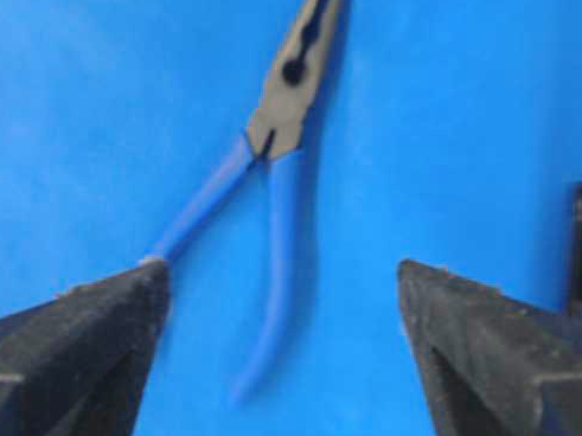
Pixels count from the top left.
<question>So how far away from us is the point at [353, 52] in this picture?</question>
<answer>approx. 263 mm</answer>
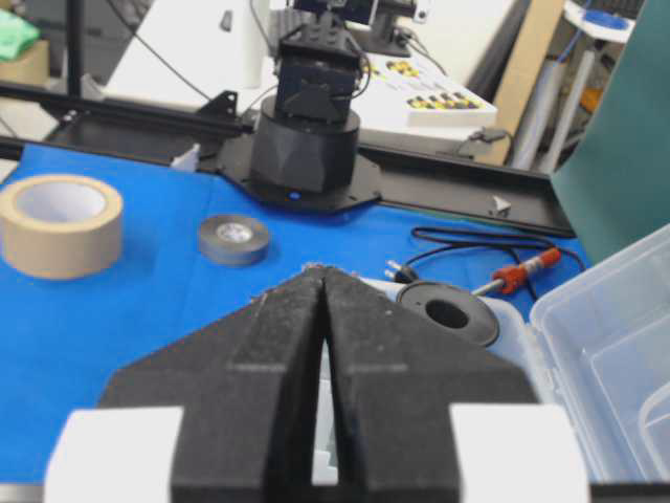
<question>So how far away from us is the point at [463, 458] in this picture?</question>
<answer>approx. 77 mm</answer>
